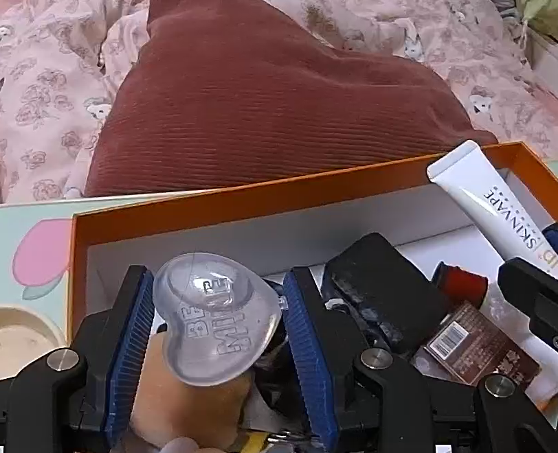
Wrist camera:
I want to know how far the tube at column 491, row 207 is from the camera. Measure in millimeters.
148 millimeters
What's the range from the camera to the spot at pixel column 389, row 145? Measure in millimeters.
283 millimeters
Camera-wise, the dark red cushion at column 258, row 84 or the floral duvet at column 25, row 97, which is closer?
the dark red cushion
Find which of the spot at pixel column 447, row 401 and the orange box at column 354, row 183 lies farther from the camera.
the orange box at column 354, row 183
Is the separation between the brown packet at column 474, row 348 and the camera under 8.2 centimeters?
nope
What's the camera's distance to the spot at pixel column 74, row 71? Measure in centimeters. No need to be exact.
48 centimeters
